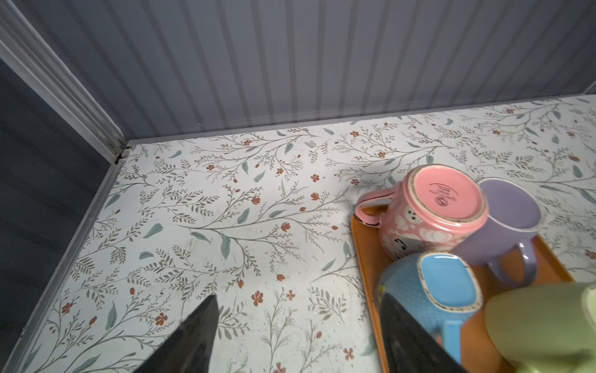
Input: If you counted objects on each side of the photo's vertical midline, which side's count, left or right, would include the orange tray @ <483, 359>?
Output: Right
Input: Should the camera pan right to bring the orange tray @ <483, 359> to the centre of the shot?
Output: Yes
